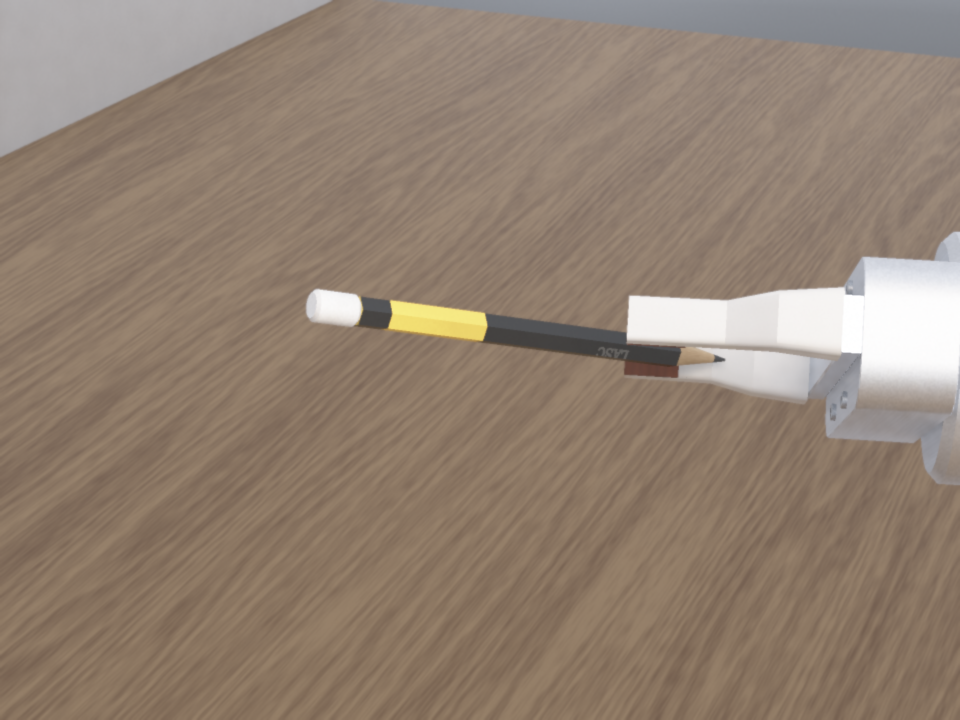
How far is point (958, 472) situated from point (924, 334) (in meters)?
0.06

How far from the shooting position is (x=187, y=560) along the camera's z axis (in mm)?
2938

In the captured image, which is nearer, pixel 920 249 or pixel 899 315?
pixel 899 315

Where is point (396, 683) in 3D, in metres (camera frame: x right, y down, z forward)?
(-0.084, 0.326, 2.676)

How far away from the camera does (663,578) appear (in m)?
2.91

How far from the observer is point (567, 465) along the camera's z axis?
320.3 cm

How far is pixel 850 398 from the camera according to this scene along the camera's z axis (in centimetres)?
72.7

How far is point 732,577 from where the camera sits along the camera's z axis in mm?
2918

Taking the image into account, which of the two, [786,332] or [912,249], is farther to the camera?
[912,249]

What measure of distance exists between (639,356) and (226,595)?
211.9cm

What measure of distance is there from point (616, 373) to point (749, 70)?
1609 millimetres

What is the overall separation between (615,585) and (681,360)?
212.6cm

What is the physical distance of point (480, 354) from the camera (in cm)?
355.0

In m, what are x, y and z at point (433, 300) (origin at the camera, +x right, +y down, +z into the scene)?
(-0.066, -0.084, 3.747)

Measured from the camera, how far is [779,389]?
80.6cm

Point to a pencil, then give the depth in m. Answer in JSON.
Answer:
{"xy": [492, 329], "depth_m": 0.755}

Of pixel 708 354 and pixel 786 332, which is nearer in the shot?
pixel 786 332

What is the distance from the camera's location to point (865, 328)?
2.310 ft
